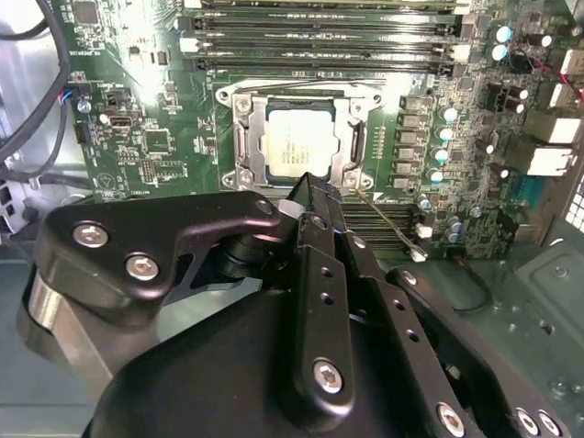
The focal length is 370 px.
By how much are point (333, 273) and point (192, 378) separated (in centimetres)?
4.8

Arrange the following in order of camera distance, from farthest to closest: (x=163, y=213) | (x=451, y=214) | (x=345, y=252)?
1. (x=451, y=214)
2. (x=345, y=252)
3. (x=163, y=213)

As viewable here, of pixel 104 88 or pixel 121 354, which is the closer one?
pixel 121 354

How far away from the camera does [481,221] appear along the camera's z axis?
0.269 meters

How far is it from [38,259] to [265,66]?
17.8 centimetres

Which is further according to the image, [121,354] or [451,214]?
[451,214]

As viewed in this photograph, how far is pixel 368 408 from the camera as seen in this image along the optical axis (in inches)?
2.77

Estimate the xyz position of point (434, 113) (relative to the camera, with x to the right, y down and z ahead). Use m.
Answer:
(0.091, -0.067, 0.231)

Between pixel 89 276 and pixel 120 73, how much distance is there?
0.193 metres

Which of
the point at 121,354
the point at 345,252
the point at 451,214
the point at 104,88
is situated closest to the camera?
the point at 121,354

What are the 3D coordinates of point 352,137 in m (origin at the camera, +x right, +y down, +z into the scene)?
(0.038, -0.052, 0.231)

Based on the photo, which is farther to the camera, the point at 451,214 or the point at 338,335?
the point at 451,214

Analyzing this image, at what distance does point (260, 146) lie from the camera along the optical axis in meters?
0.233

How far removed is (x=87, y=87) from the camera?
22.2 centimetres

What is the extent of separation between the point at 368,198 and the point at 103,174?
0.186m

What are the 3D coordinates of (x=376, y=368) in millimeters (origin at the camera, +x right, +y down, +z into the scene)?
(19, 34, 81)

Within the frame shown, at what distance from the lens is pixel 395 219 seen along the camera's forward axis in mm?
264

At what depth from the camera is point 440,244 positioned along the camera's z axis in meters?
0.278

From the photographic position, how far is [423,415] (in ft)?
0.216

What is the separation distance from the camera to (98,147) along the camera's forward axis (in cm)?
24.0

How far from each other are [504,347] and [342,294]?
0.565 ft

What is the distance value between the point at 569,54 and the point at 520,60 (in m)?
0.024

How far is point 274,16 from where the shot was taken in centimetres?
20.2
